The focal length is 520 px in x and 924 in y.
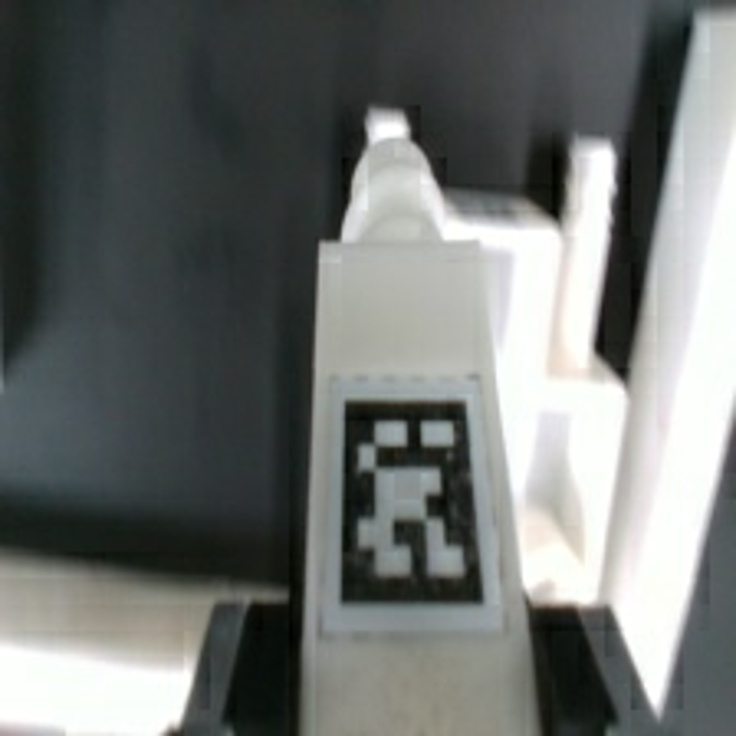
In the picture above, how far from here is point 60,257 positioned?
18.2cm

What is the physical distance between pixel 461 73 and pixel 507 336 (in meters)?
0.059

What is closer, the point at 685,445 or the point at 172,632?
the point at 685,445

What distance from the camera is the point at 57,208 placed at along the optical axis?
0.179 metres

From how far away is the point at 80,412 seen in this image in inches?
7.62

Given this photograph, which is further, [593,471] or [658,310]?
[593,471]

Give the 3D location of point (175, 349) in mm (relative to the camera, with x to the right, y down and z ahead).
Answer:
(-73, -3, 191)

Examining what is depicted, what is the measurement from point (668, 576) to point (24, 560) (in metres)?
0.247

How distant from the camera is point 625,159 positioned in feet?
0.640

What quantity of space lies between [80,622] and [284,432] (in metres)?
0.095

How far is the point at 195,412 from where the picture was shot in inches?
7.74

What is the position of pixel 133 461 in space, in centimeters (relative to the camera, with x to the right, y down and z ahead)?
(-9.2, 2.1, 19.9)

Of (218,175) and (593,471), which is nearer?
(218,175)

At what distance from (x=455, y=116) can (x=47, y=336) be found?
0.501 ft

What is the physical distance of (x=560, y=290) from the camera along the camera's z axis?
201 mm

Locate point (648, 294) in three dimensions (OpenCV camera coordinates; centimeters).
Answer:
(10.6, -1.5, 20.1)

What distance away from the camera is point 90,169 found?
17.8 cm

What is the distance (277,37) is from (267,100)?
0.012m

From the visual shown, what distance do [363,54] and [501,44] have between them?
0.159ft

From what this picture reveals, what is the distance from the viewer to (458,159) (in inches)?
7.43

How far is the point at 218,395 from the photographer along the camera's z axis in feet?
0.643
